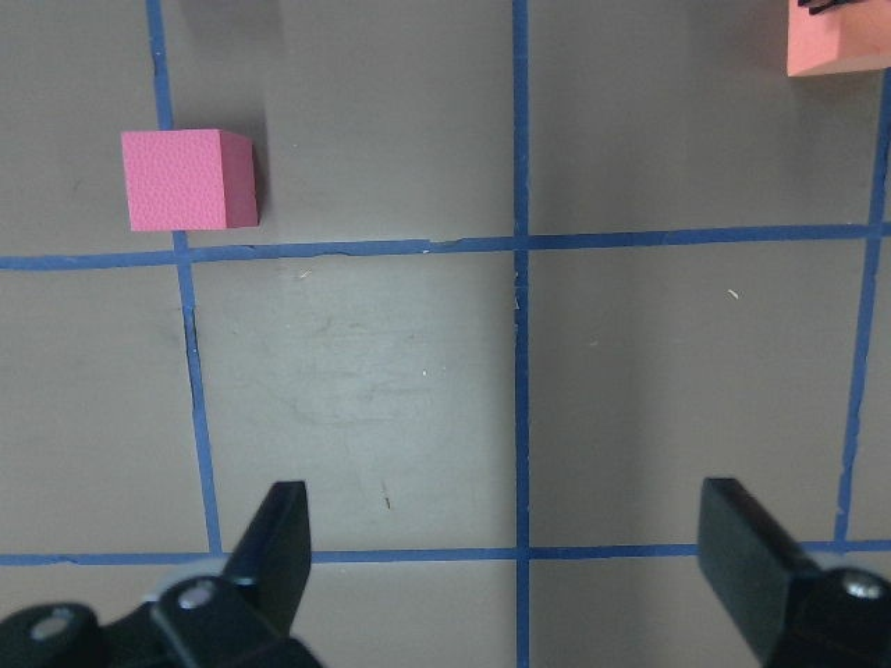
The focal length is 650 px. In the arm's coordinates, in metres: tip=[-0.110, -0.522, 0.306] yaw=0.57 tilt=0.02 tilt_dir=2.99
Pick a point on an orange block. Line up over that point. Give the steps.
Orange block: at (845, 38)
Where the gripper would land: (488, 301)
Offset right in the picture ≈ 0.200 m
Offset up in the picture ≈ 0.156 m
Picture right, in the arm's axes = (cos(yaw), sin(yaw)) = (cos(0.57), sin(0.57)) = (0.842, 0.540)
Picture up, in the arm's axes = (-sin(yaw), cos(yaw)) = (-0.540, 0.842)
Move = offset right × picture right + offset up × picture up = 0.200 × (0.842, 0.540) + 0.156 × (-0.540, 0.842) = (0.084, 0.239) m
Target = tip + move = (-0.110, -0.522) + (0.084, 0.239) = (-0.026, -0.283) m
Distance to move = √(0.084² + 0.239²) = 0.253 m
Already lined up (within 0.02 m)? 0.253 ≥ 0.02, so no
